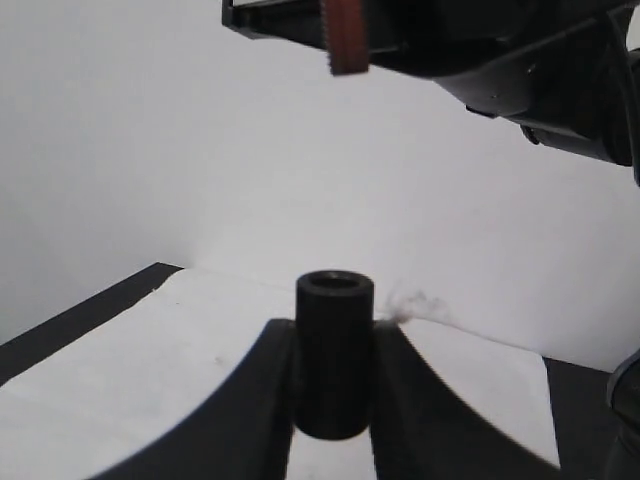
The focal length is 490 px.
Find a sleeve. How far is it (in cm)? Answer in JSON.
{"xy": [336, 299], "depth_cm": 10.2}
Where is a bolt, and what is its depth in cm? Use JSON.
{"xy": [346, 38], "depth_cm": 9.8}
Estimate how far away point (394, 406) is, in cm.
8.6
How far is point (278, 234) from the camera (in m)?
0.743
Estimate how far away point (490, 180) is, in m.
0.623
